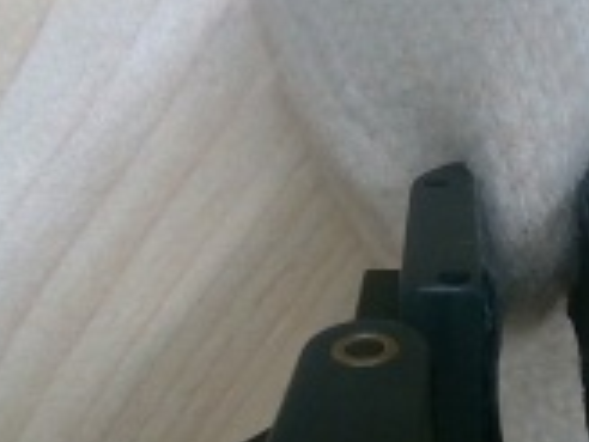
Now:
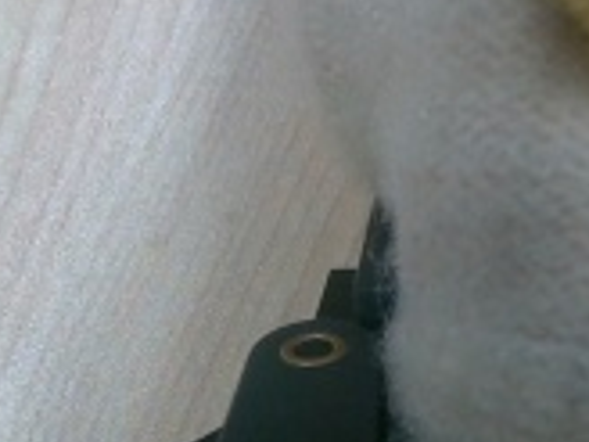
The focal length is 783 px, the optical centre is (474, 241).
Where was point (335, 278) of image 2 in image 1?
on the gripper
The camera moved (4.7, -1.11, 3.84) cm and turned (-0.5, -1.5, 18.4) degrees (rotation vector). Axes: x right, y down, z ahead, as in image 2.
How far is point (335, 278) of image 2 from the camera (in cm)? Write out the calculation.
In image 1: it moves with the camera, so can't triangulate
Estimated depth ~ 10.9 cm
